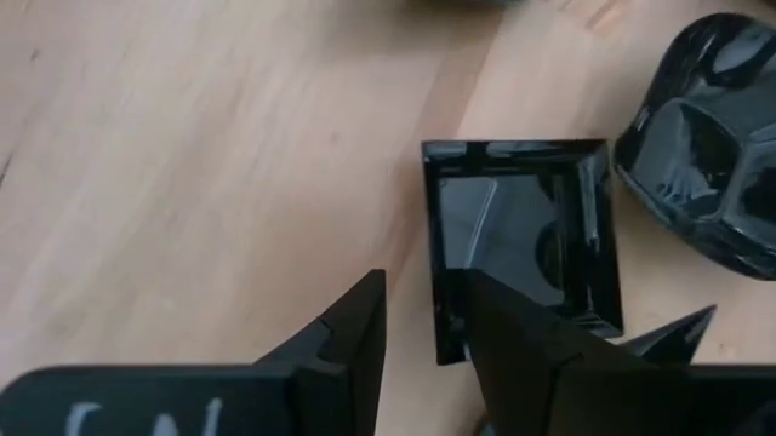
If the hand keeps moving straight where it points, how far until the fingertips are level with the square mini plate located at (518, 199)?
1. 34 mm
2. 56 mm
3. 92 mm
4. 21 mm
4

Operator check: the square mini plate located at (518, 199) left or right of TCP?
1. right
2. left
1

